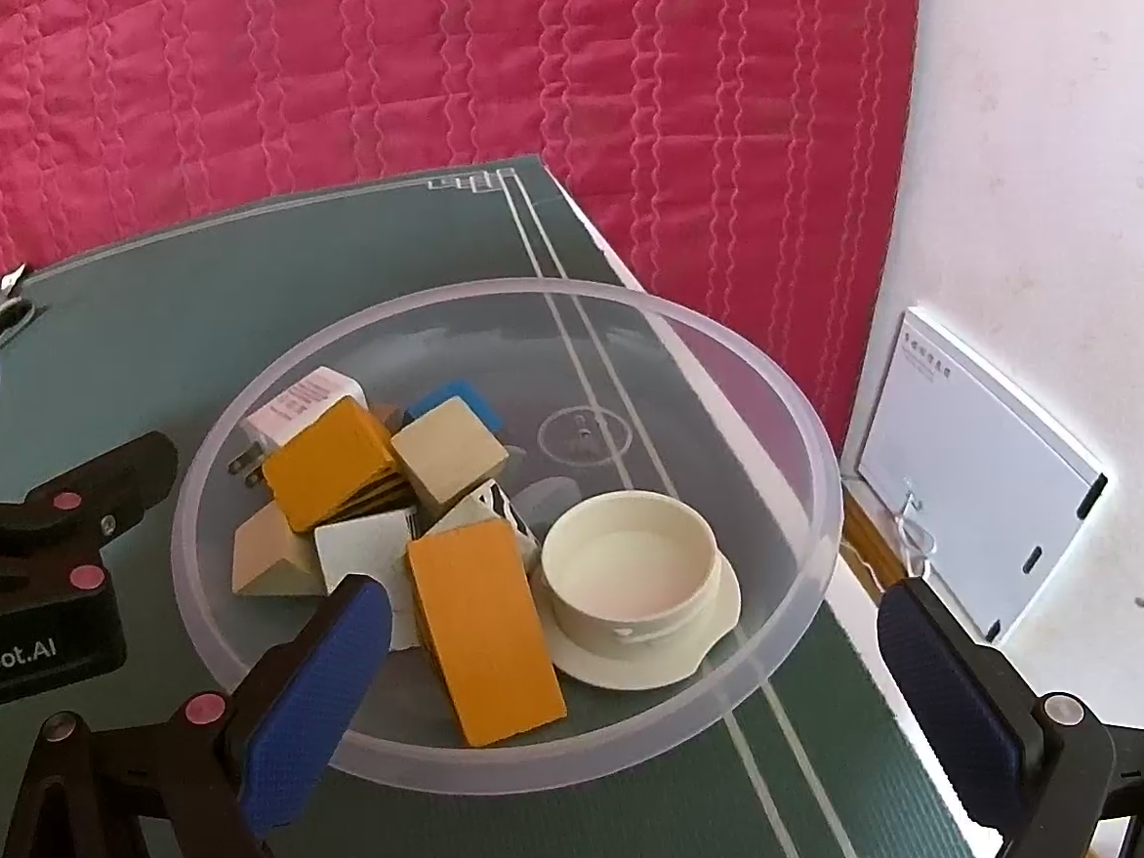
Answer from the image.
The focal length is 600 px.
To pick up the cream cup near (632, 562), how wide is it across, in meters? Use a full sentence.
The real width of the cream cup near (632, 562) is roughly 0.049m.
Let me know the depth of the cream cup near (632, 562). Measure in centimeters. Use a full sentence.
The distance from the camera to the cream cup near (632, 562) is 16.9cm.
